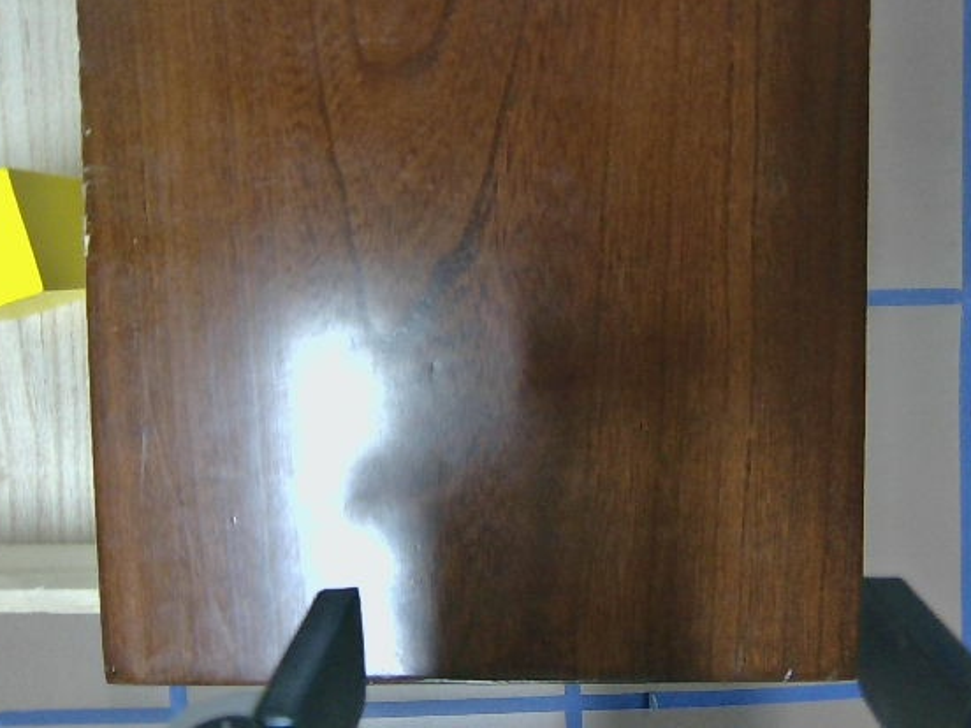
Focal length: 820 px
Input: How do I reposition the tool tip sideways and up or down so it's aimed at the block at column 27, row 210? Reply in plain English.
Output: That's 211 millimetres left and 78 millimetres up.
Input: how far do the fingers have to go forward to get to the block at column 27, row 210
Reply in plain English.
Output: Close to 161 millimetres.
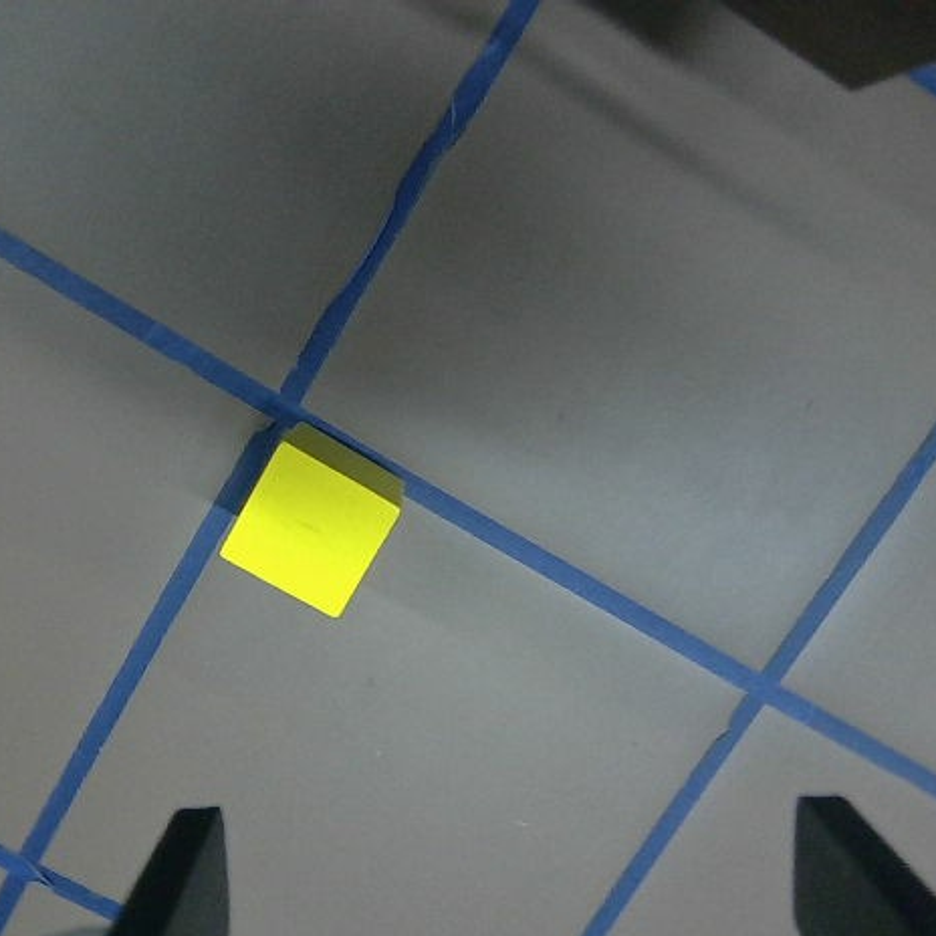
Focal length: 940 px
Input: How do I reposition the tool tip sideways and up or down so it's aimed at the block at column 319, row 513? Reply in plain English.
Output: That's 54 millimetres left and 28 millimetres up.
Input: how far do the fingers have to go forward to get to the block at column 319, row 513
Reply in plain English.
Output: Close to 178 millimetres.
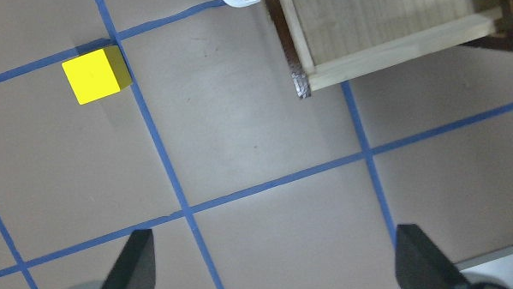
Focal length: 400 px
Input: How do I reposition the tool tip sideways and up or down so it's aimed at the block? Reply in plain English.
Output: That's 169 millimetres left and 47 millimetres up.
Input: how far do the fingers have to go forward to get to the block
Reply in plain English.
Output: Close to 272 millimetres.
